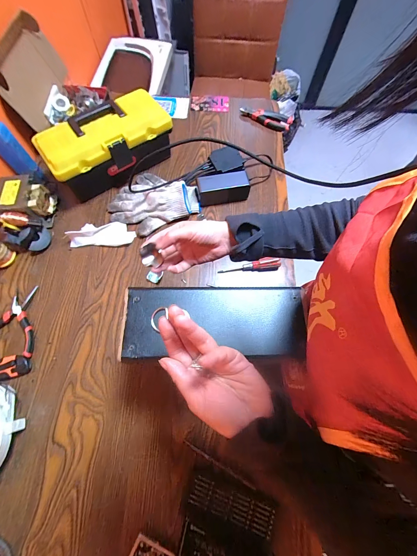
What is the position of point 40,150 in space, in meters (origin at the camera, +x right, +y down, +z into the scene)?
(-0.361, -0.273, 0.521)

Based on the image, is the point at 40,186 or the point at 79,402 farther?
the point at 40,186

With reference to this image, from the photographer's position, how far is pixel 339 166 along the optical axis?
5.611 feet

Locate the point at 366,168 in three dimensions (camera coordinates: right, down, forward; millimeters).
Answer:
(1151, -797, 1772)

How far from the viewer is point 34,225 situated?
0.53m

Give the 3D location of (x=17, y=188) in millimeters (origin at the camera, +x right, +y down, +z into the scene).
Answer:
(-414, -194, 524)

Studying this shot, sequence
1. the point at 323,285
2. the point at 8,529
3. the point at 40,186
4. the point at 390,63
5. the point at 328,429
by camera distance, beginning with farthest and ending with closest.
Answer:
1. the point at 390,63
2. the point at 40,186
3. the point at 8,529
4. the point at 323,285
5. the point at 328,429

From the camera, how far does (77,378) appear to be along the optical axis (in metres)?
0.46

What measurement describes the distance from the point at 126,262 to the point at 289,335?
39.9cm

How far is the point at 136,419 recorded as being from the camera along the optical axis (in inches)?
17.30

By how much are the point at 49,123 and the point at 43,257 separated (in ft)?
1.25

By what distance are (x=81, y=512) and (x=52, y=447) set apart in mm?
109

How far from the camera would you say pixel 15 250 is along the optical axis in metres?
0.55

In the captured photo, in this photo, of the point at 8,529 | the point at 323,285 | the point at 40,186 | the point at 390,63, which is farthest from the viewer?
the point at 390,63

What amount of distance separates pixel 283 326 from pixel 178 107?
0.75 meters

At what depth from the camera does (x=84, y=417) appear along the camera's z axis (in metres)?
0.44

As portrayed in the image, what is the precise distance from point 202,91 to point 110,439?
1.45 meters

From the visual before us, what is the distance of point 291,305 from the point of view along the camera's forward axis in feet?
1.03

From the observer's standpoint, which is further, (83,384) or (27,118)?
(27,118)

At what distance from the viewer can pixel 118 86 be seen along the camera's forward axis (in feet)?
3.78

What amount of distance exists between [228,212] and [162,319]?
459mm

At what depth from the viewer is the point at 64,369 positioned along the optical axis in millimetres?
468

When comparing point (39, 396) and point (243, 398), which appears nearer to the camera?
point (243, 398)
